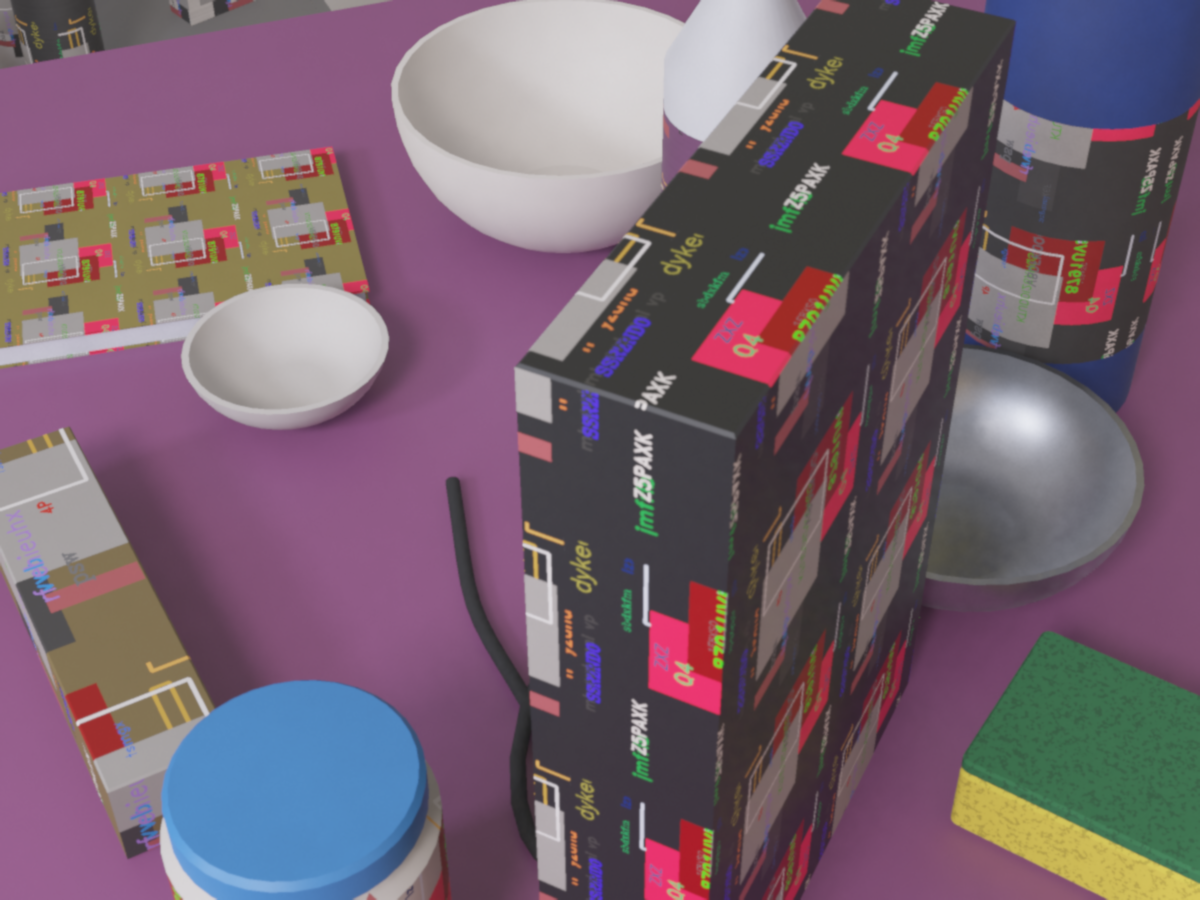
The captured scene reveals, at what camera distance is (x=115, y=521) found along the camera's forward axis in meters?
0.715

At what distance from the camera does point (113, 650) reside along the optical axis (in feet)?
2.188

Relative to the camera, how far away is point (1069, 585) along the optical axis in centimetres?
70.0

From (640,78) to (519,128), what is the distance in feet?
0.220

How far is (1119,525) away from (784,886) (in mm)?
215

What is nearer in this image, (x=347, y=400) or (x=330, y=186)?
(x=347, y=400)

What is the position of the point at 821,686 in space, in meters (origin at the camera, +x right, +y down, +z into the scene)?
(0.066, 0.070, 0.553)

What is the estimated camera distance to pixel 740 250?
1.430ft

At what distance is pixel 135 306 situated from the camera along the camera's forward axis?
2.812ft

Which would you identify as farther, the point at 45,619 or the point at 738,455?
the point at 45,619

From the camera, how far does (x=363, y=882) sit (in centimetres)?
51.3

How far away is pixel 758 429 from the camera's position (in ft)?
1.320

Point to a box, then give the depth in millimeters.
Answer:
[97, 630], 674 millimeters

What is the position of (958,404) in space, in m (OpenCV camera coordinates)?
(0.152, -0.019, 0.789)

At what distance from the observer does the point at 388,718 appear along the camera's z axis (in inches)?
21.48

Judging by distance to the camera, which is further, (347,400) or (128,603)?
(347,400)

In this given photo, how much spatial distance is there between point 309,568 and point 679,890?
0.954 ft

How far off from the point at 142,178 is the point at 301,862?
51.4 cm
